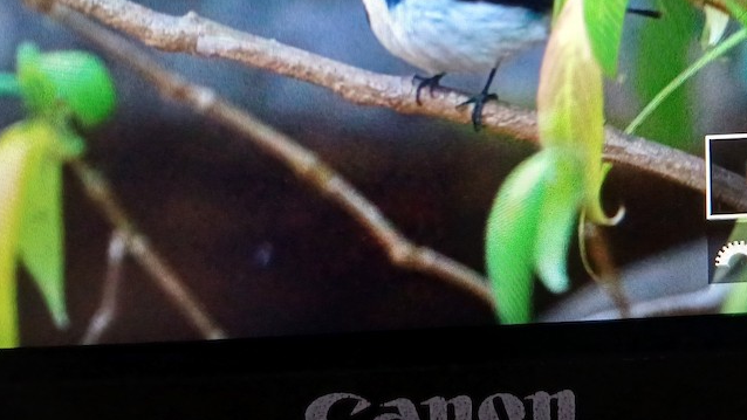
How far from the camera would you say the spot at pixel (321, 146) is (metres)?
0.124 m.

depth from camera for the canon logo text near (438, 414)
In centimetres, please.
12.8 cm.

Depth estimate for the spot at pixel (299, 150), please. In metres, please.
0.124 m.

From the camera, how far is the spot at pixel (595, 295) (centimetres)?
12.7 cm.

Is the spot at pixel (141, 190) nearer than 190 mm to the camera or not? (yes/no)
Yes.

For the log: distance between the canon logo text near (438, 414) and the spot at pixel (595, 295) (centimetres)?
1.4 cm.

